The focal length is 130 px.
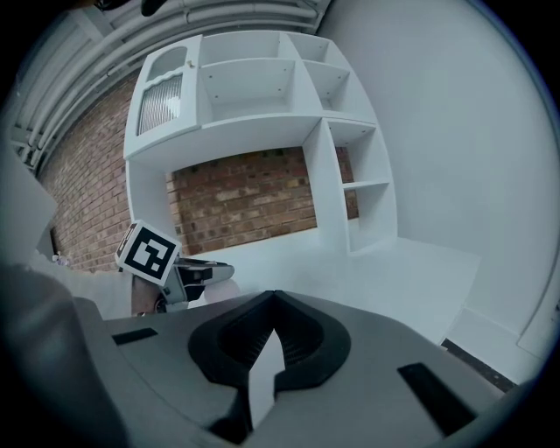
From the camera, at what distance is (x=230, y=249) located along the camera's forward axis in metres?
0.590

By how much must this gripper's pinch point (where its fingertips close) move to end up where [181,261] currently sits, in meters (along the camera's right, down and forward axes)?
(-0.152, 0.006, 0.075)

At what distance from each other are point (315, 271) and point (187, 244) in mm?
643

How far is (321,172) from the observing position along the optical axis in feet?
1.589

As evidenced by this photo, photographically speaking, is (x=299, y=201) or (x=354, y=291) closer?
(x=354, y=291)

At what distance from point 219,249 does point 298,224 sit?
44.2 cm

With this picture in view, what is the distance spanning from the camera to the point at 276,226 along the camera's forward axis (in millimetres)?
686

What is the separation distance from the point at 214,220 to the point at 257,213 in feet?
0.729

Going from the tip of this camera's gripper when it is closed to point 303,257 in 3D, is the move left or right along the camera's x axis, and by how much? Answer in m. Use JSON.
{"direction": "right", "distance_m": 0.101}

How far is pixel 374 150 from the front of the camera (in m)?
0.464

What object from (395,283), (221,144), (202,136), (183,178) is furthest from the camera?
(183,178)

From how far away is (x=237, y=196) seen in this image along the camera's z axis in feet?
2.089

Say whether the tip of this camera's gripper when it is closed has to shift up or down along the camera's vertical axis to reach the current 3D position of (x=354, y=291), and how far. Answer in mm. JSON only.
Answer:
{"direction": "down", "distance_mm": 101}

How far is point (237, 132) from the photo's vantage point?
38.5 centimetres

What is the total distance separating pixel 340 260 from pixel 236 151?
1.994 ft

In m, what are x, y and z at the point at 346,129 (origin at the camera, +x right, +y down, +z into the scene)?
(0.268, -0.383, 0.435)

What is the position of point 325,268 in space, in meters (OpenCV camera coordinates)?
(0.148, 0.140, 0.399)

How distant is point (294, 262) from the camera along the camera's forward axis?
1.626 feet

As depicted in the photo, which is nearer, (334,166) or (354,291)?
(354,291)

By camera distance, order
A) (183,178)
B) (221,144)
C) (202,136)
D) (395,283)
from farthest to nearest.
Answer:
1. (183,178)
2. (221,144)
3. (202,136)
4. (395,283)

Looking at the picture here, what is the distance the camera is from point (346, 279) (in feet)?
1.029

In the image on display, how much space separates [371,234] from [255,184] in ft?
2.153

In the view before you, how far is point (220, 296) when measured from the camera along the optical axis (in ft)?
0.758

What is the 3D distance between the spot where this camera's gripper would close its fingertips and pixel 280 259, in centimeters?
45.0

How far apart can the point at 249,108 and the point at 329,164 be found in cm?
50.9

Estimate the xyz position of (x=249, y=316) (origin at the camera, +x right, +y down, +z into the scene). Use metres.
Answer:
(-0.019, 0.058, 0.072)

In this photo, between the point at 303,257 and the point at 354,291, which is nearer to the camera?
the point at 354,291
